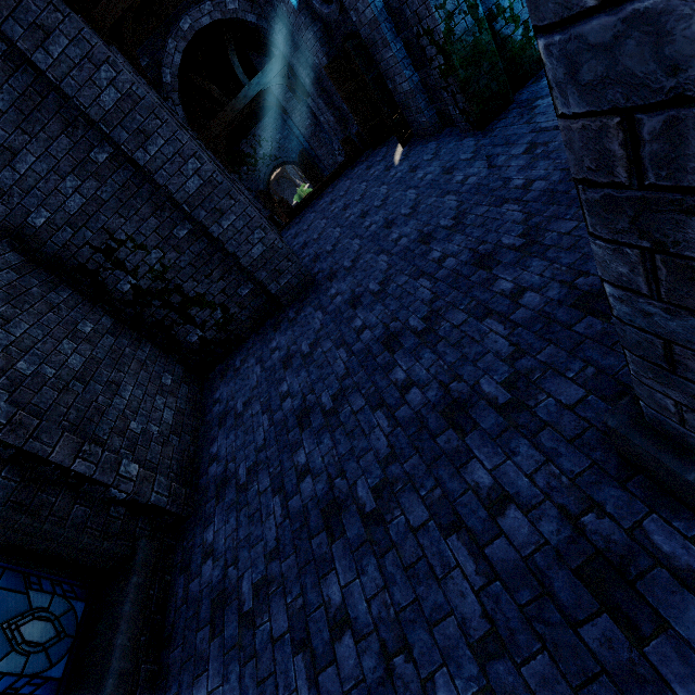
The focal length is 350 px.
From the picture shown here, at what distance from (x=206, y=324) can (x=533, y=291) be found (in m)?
6.16

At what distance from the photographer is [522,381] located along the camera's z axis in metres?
2.94

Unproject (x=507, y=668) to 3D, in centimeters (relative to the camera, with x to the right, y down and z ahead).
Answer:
(88, 176, 191)

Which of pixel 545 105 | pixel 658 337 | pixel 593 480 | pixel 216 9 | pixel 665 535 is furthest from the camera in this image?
pixel 216 9

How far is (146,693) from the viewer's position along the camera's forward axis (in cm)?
319

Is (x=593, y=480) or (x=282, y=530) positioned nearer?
(x=593, y=480)

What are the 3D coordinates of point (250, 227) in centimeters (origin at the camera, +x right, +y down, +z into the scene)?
(-180, -222, 644)

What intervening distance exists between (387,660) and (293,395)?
127 inches

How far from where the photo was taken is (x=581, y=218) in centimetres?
371

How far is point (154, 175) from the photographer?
5.68m

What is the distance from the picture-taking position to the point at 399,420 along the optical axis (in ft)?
11.5

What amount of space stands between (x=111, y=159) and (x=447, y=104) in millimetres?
6400

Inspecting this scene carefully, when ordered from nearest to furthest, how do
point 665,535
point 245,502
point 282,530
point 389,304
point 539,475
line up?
point 665,535, point 539,475, point 282,530, point 245,502, point 389,304

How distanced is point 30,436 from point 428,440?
4149 mm

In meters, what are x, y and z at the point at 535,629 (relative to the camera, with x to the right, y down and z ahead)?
(1.05, 1.57, 1.94)

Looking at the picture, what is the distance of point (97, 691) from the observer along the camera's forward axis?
290cm

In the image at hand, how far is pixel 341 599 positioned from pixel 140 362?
5404 mm

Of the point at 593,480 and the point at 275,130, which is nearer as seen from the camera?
the point at 593,480

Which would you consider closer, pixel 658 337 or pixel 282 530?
pixel 658 337

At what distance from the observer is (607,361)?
103 inches

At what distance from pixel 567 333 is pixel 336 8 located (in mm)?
10105

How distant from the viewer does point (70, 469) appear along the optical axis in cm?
385

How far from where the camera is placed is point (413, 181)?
7457 millimetres
